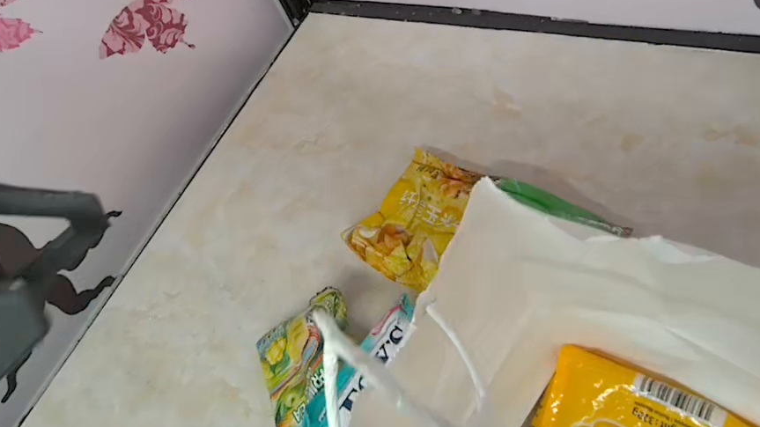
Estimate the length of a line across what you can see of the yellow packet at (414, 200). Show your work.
Physical span ≈ 13.2 cm
Edges: (381, 272), (435, 156)
Span in the image = √((435 − 381)² + (272 − 156)²) = 128 px
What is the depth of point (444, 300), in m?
0.27
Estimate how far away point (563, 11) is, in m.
0.68
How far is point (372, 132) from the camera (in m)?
0.69
